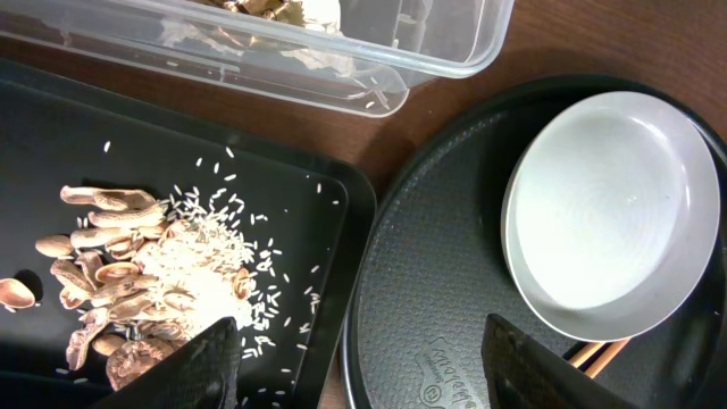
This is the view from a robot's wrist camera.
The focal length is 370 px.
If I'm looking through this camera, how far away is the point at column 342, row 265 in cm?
24.3 cm

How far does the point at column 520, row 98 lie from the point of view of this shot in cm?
26.2 cm

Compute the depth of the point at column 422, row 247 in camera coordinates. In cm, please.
26.5 cm

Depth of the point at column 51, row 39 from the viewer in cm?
21.0 cm

